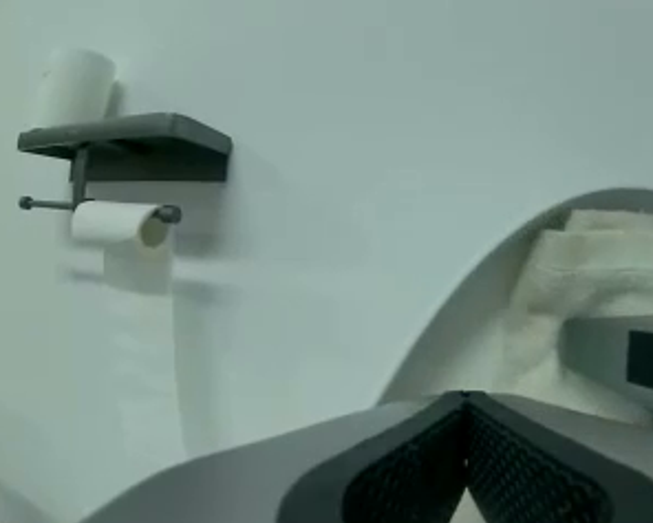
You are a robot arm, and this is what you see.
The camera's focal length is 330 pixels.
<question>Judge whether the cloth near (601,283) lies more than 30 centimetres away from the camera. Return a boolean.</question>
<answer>false</answer>
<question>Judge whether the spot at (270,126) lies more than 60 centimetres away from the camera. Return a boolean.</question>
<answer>false</answer>
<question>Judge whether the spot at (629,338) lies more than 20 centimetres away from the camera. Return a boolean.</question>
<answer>false</answer>
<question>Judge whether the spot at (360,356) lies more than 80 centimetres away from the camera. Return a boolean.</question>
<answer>false</answer>
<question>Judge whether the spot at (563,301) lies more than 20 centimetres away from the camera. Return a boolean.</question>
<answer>false</answer>
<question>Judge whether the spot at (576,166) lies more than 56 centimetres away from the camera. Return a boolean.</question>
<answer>false</answer>
